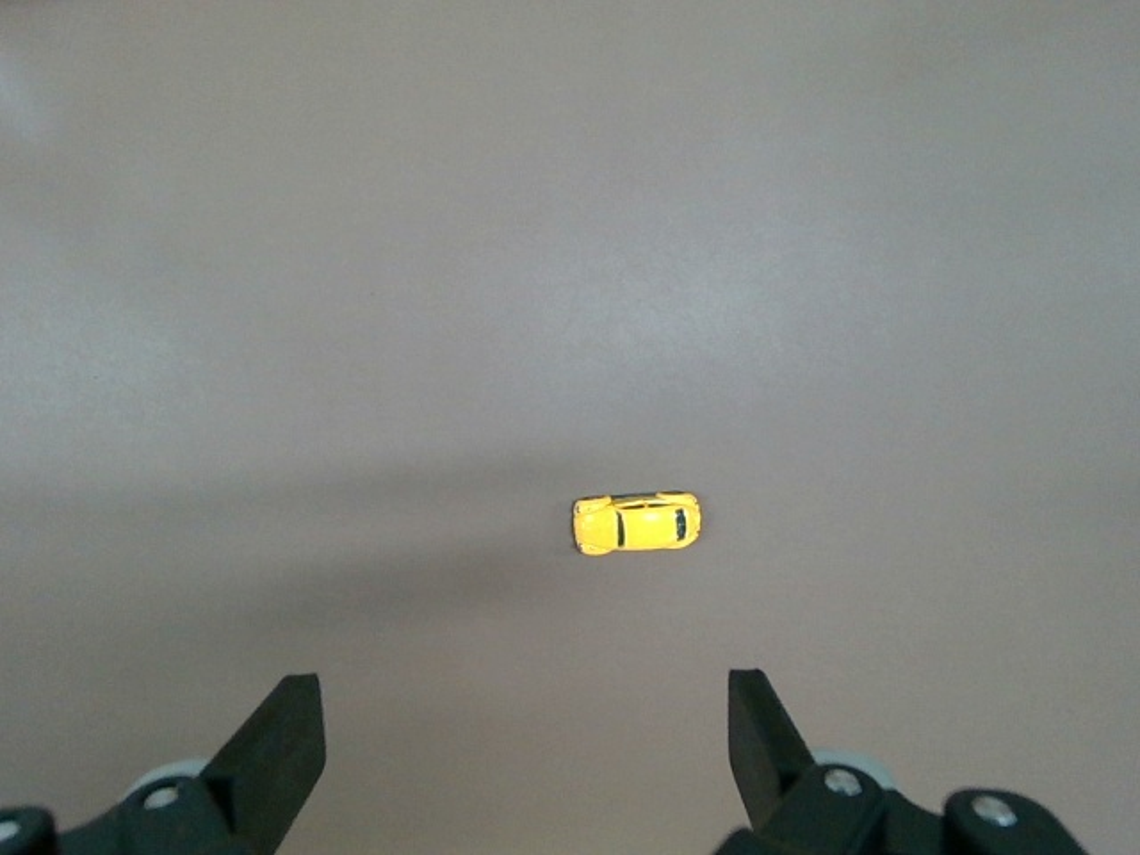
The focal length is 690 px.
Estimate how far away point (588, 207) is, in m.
0.576
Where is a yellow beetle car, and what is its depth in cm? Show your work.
Location: (635, 521)
Opposite edges: (573, 528), (701, 516)
Size in the image = √((701 − 573)² + (528 − 516)²) = 129 px
Real size ≈ 10.7 cm
Distance = focal length × real size ÷ size in the image = 690 × 10.7 ÷ 129 = 57.2 cm
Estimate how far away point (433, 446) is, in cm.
59.1
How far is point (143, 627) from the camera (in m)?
0.603
